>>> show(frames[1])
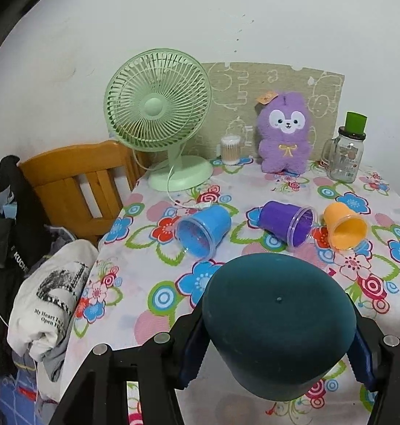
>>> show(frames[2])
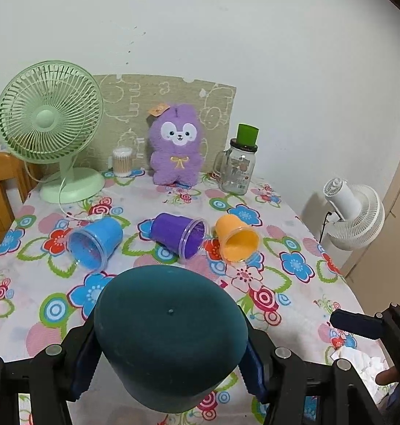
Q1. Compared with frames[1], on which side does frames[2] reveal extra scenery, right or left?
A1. Right.

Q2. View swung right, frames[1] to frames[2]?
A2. Yes.

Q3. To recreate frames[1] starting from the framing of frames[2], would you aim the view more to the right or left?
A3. Left.

